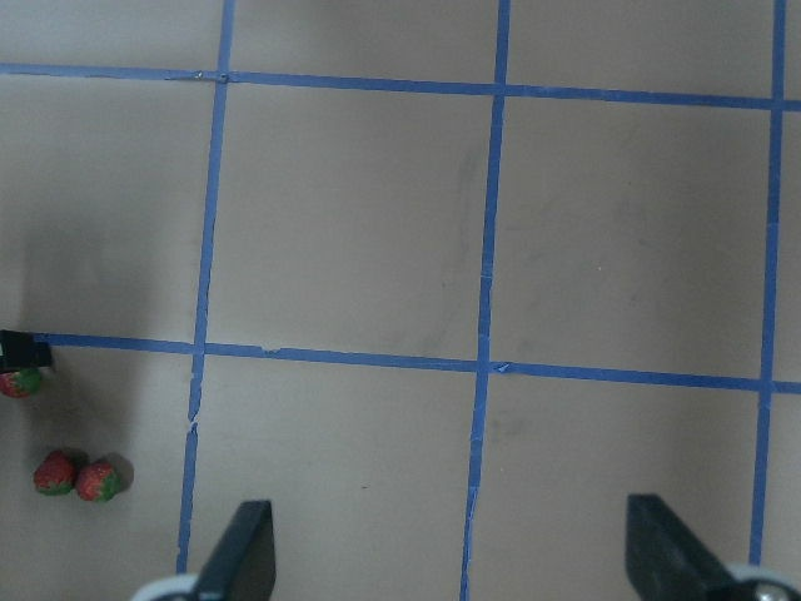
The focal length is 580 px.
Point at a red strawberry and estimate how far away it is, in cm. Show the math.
Position in the image: (54, 476)
Edges: (41, 463), (69, 491)
Span in the image = sqrt((69 - 41)^2 + (491 - 463)^2) = 40 px
Physical span: about 3.3 cm
Distance from the camera = focal length * physical span / span in the image = 580 * 3.3 / 40 = 47.9 cm
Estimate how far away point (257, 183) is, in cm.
50.4
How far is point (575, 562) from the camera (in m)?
0.486
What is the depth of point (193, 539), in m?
0.497
